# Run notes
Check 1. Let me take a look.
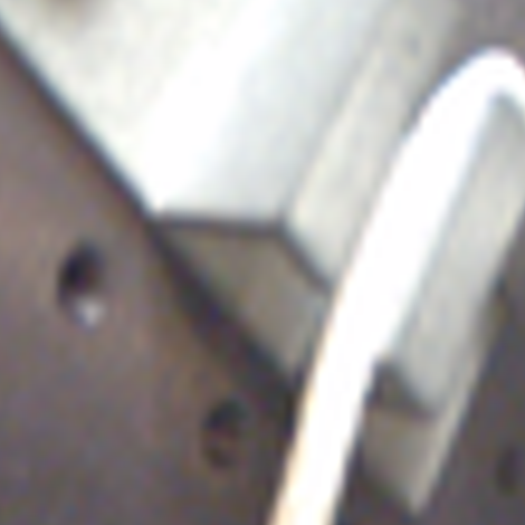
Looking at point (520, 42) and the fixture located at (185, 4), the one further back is point (520, 42).
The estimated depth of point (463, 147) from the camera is 10.7 cm.
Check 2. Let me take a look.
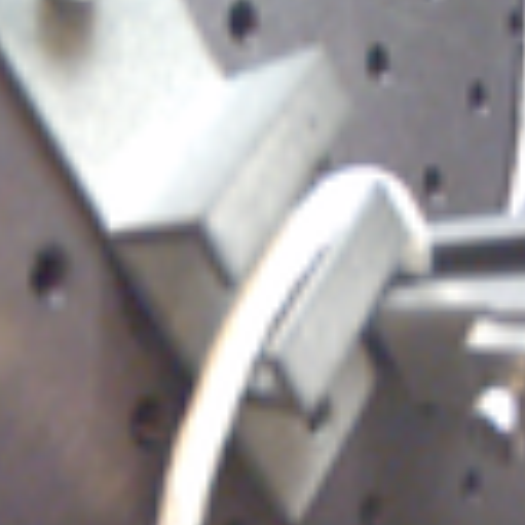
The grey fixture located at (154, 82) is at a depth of 11.4 cm.
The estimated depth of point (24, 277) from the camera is 10.5 cm.
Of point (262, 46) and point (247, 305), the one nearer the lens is point (247, 305).
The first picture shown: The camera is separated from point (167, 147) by 11.2 cm.
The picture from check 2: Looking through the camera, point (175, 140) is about 11.6 cm away.
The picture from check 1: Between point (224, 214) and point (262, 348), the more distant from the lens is point (262, 348).
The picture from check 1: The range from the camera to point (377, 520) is 13.7 cm.
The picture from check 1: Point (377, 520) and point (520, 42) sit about 5.9 cm from each other.
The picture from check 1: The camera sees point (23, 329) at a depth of 10.7 cm.
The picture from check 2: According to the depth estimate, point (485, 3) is 17.4 cm from the camera.
